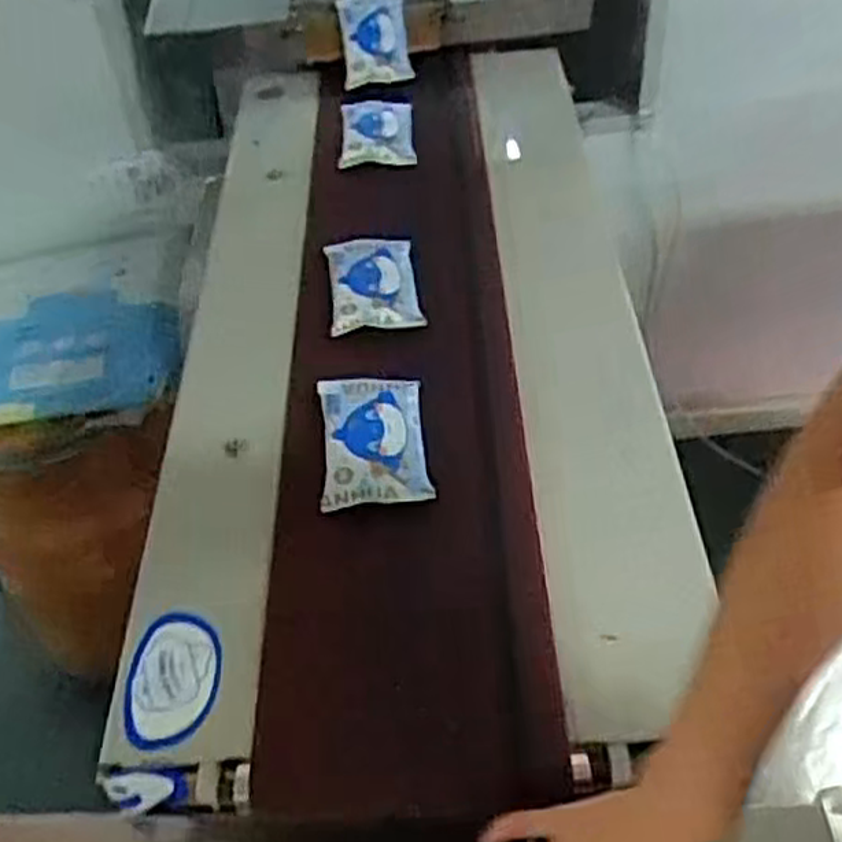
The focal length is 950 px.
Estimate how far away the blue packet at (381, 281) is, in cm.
92.1
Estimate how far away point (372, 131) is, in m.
1.142
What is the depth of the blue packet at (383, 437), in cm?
77.8
